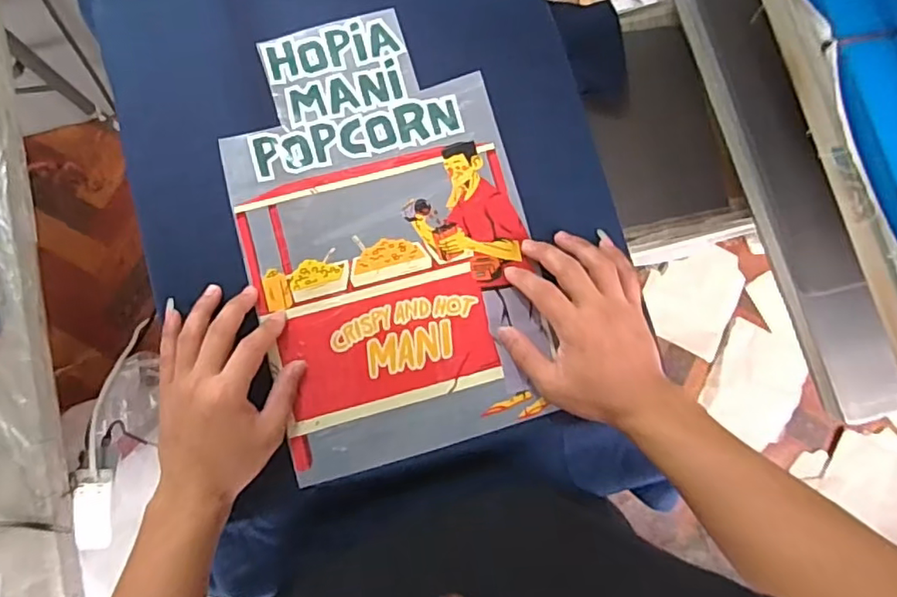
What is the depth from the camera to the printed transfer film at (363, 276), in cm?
51.8
